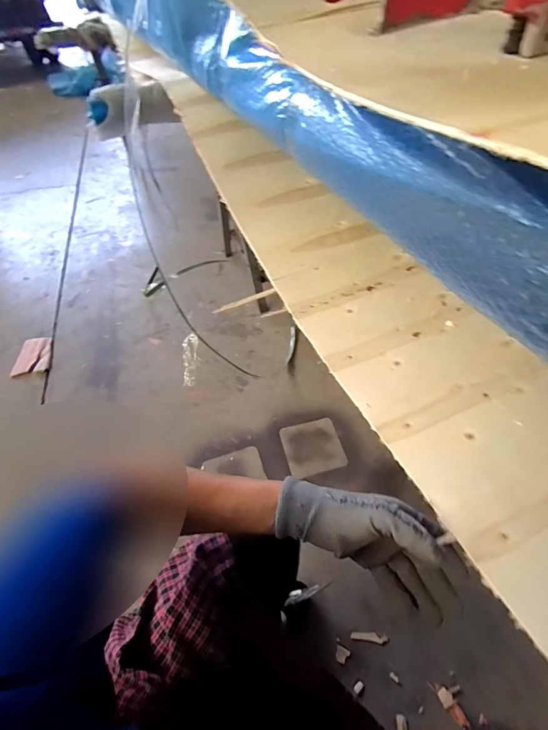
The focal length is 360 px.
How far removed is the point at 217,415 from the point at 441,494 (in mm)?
844

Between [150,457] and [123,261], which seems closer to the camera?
[150,457]

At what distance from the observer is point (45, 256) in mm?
1774

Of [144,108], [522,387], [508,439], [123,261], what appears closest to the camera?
[508,439]

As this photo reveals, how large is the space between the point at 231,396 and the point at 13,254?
4.865ft

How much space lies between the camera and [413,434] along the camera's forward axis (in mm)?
409

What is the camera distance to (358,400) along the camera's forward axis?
44.9 centimetres

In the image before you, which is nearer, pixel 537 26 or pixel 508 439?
pixel 537 26

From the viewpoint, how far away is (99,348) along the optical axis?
133.1 centimetres

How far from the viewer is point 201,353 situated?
123.5cm

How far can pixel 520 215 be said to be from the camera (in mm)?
239

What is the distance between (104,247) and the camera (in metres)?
1.779

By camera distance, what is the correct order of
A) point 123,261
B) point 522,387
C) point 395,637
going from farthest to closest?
point 123,261
point 395,637
point 522,387

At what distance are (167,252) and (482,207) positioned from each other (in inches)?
73.38

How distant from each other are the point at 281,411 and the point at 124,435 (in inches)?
19.67

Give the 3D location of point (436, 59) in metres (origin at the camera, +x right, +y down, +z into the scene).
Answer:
(0.138, -0.259, 0.303)

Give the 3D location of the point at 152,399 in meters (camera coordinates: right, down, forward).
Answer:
(-0.405, 0.114, 1.196)

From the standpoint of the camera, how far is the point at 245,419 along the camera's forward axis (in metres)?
1.112

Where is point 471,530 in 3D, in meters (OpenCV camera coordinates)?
(0.183, 0.153, 0.330)

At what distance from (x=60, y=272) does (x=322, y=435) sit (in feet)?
4.720

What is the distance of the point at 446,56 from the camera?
306mm

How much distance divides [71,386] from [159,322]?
0.388m
